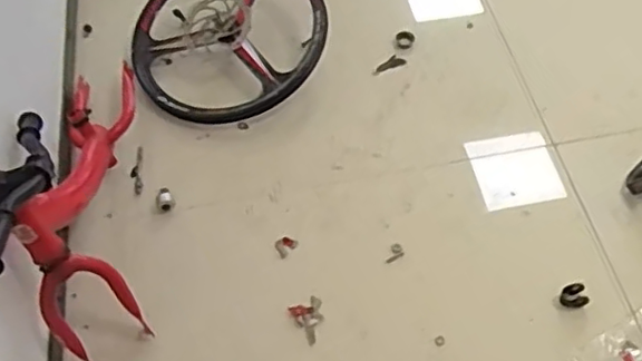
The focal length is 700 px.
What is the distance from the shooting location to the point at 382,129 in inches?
54.57

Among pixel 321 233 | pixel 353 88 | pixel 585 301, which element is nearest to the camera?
pixel 585 301

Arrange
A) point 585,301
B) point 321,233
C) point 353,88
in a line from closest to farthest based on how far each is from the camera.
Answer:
point 585,301 → point 321,233 → point 353,88

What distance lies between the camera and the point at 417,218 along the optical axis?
127.0 centimetres

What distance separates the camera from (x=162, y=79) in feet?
4.829

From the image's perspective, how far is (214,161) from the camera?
1.363 meters

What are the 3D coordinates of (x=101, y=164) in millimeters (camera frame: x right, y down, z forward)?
(-392, -29, 1278)

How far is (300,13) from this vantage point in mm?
1586

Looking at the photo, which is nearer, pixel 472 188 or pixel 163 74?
pixel 472 188

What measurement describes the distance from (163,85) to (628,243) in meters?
0.955

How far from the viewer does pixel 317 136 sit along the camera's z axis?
1375 millimetres

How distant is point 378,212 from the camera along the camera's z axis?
1283mm

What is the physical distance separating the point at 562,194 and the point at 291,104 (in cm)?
55.1

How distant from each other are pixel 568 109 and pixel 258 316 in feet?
2.474

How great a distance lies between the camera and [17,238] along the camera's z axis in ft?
3.247

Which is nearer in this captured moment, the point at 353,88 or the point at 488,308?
the point at 488,308

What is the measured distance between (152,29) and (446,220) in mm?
752

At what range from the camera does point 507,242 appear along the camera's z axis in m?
1.228

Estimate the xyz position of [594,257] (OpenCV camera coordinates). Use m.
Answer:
(0.475, 0.135, 1.196)

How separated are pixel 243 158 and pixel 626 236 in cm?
72.2

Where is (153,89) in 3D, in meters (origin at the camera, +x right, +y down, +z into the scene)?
(-0.347, -0.189, 1.465)

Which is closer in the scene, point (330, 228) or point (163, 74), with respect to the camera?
point (330, 228)

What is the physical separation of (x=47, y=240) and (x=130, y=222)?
290 mm
